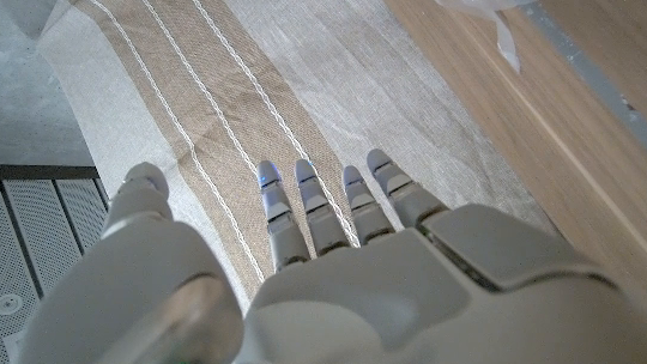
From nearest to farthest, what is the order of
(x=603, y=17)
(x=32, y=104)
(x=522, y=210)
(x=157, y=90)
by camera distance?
(x=603, y=17), (x=522, y=210), (x=157, y=90), (x=32, y=104)

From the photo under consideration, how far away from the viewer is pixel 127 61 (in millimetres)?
686

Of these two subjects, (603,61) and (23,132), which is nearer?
(603,61)

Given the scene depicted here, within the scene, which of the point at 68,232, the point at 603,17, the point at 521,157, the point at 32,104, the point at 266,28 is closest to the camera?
the point at 603,17

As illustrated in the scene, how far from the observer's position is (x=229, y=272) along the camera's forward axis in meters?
0.59

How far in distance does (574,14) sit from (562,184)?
22.2 cm

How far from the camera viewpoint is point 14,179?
1.11m

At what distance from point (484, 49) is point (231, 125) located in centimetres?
47.1

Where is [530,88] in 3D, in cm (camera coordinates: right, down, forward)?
(20.7, -8.8, 29.0)

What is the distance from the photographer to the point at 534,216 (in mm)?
448

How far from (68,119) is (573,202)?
5.509ft

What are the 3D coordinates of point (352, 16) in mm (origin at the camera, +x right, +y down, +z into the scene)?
(54, -297, 525)

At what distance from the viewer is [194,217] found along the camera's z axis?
612 mm

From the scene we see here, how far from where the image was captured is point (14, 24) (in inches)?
29.61

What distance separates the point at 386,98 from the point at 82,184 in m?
1.66

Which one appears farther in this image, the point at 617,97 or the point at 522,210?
the point at 522,210

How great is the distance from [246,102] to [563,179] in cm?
53.7

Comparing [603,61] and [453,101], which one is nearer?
[603,61]

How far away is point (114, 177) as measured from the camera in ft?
2.30

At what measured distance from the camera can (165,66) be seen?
2.128 ft

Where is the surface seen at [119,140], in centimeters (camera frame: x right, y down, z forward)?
(-57.2, -10.6, 69.7)

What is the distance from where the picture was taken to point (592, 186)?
0.994 ft

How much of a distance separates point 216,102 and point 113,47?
0.40m
